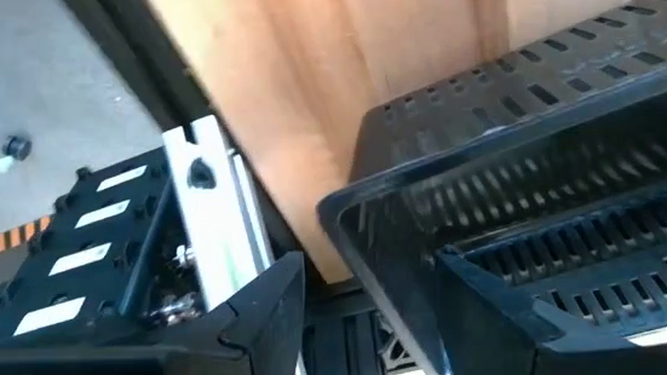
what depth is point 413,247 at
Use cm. About 15.4 centimetres.
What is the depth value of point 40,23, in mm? About 862 millimetres.
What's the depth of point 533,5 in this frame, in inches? About 4.7 inches.
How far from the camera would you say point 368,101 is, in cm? About 13.4 centimetres.
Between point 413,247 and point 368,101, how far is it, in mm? About 60 millimetres.
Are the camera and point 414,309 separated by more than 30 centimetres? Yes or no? No.
